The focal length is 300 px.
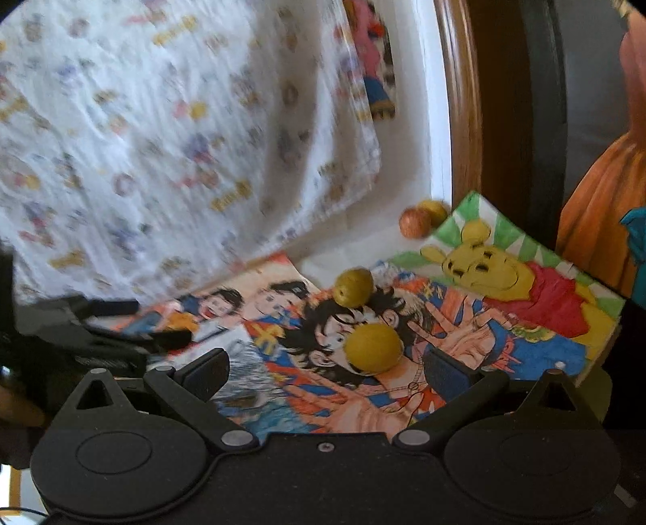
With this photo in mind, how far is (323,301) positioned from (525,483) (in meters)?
0.43

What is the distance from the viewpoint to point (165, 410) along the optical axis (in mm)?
67

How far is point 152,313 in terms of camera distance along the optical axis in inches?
18.96

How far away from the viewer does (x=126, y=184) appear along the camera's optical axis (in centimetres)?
36.0

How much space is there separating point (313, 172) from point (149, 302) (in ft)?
1.18

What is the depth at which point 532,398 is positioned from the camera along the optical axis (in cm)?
6.2

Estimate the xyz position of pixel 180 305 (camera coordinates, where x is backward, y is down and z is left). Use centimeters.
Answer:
(-49.3, 4.7, 25.9)

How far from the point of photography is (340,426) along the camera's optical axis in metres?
0.28

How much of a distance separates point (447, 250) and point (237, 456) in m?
0.54

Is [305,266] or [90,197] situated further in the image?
[305,266]

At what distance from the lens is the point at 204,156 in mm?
393

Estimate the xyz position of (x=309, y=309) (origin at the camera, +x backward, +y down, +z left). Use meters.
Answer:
(-0.450, 0.045, 0.025)

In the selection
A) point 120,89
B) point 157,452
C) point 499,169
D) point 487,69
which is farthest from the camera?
point 499,169

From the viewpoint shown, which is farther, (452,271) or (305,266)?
(305,266)

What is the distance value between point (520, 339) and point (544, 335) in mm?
30

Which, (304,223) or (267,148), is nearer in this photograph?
(267,148)

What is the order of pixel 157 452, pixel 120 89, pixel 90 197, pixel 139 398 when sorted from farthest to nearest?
pixel 90 197 → pixel 120 89 → pixel 139 398 → pixel 157 452

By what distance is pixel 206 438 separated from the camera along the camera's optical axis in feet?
0.18

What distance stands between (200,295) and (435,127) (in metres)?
0.58

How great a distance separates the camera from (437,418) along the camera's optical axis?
63 millimetres

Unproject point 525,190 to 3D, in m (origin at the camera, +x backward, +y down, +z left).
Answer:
(-0.595, -0.213, -0.484)

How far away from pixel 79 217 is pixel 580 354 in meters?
0.68

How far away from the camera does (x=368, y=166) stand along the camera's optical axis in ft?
1.72
